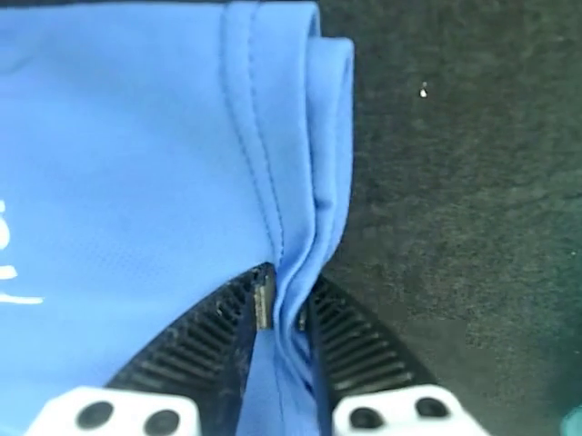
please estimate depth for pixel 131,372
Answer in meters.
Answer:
approximately 0.088 meters
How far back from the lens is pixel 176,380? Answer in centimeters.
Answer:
approximately 8.7 centimeters
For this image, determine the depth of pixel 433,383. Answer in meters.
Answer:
approximately 0.085 meters
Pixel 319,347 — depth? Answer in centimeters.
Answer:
approximately 9.5 centimeters
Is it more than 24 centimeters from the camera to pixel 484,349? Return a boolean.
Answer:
false
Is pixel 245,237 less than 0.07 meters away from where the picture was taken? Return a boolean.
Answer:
false
